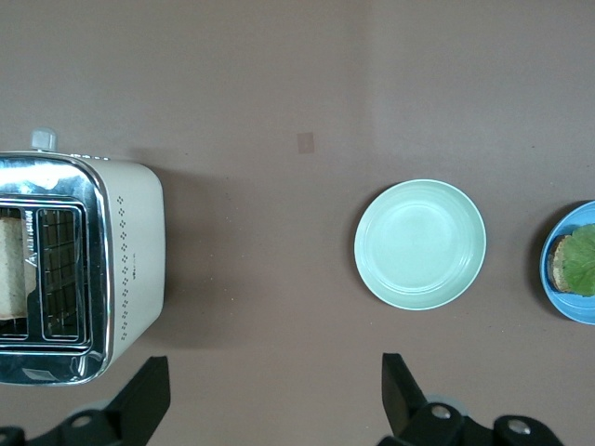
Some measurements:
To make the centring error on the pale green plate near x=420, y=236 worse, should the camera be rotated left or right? left
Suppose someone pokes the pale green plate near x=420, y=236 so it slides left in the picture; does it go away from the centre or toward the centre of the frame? toward the centre
